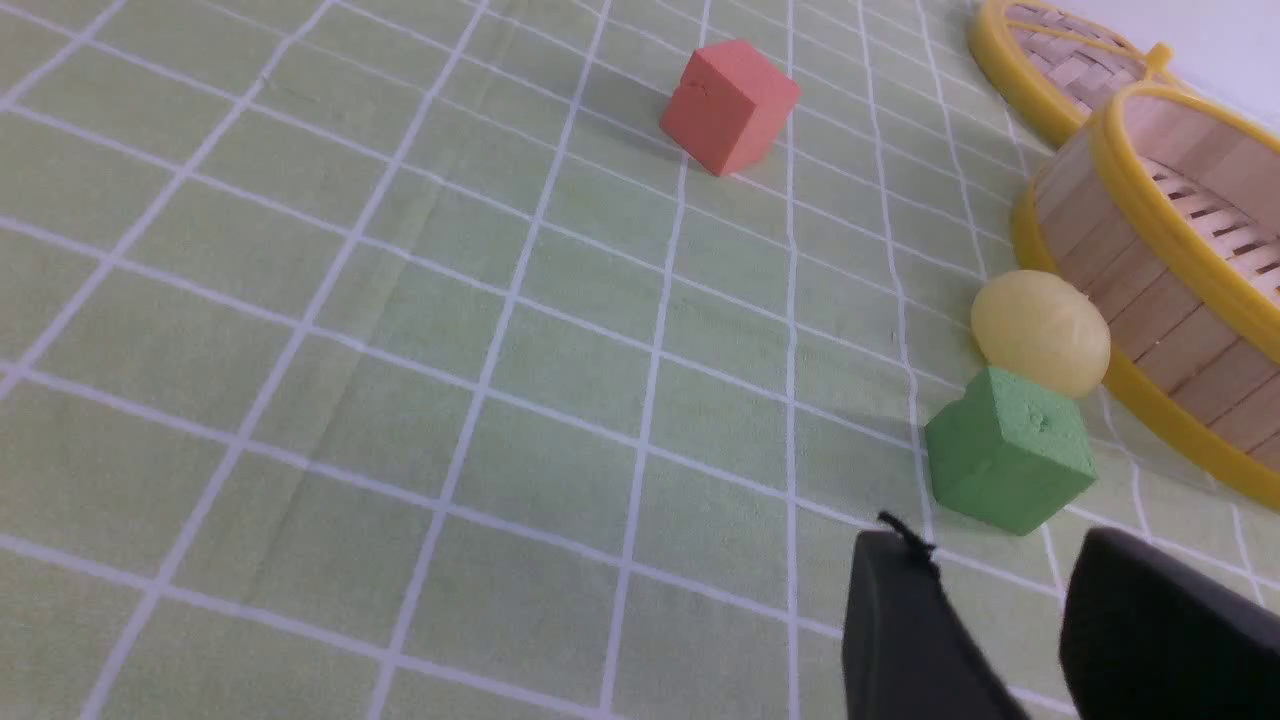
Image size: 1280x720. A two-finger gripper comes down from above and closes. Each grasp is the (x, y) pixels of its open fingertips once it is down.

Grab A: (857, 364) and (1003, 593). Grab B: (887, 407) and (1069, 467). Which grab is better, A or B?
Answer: B

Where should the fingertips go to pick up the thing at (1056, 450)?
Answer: [[926, 366], [1057, 586]]

